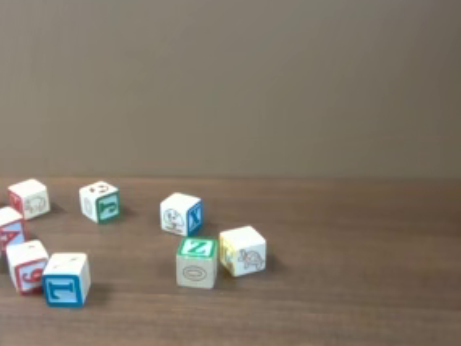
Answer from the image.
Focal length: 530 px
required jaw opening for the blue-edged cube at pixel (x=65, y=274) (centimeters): 3.6
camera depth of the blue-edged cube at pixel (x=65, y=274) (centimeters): 40.9
